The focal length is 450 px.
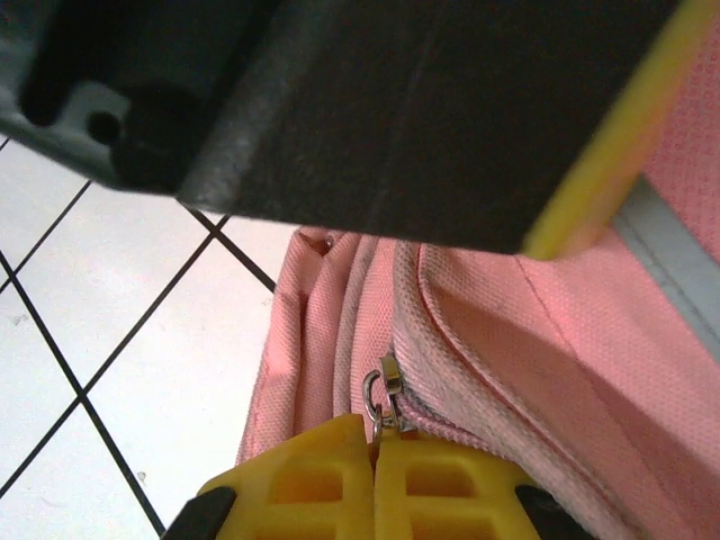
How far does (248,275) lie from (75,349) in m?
0.102

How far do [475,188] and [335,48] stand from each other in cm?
1.8

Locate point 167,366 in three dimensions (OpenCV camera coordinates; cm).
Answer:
(-8.5, 4.0, 19.4)

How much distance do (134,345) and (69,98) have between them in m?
0.187

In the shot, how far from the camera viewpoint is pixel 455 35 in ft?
0.124

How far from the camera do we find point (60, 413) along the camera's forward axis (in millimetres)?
209

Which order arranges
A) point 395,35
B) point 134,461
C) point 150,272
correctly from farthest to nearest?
1. point 150,272
2. point 134,461
3. point 395,35

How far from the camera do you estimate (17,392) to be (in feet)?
0.732

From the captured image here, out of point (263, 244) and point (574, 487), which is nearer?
point (574, 487)

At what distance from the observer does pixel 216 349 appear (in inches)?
7.40

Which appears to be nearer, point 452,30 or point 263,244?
point 452,30

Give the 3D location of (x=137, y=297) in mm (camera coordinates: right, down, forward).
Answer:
(-107, 11, 213)

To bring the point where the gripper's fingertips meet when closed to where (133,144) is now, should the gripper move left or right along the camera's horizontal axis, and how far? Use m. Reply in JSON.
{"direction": "left", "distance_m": 0.024}

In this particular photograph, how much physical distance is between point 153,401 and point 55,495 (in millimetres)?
63

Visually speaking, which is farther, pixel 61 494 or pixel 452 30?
pixel 61 494

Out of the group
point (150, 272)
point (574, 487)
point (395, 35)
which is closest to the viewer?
point (395, 35)

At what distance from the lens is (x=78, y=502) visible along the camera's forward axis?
19.0cm

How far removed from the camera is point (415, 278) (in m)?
0.084

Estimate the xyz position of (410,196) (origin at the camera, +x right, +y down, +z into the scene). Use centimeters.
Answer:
(0.5, -0.7, 4.2)

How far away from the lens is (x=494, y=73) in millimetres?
40

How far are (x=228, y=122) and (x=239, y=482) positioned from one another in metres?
0.051

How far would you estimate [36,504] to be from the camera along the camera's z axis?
0.198 metres

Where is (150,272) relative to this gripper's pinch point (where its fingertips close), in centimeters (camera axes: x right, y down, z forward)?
(-10.4, -3.5, 12.2)

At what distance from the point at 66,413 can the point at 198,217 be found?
111 millimetres

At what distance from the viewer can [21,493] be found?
20.2 centimetres

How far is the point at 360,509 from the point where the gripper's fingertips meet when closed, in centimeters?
3.5

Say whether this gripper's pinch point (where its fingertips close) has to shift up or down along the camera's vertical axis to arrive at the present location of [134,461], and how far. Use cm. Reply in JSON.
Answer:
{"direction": "down", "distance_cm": 4.5}
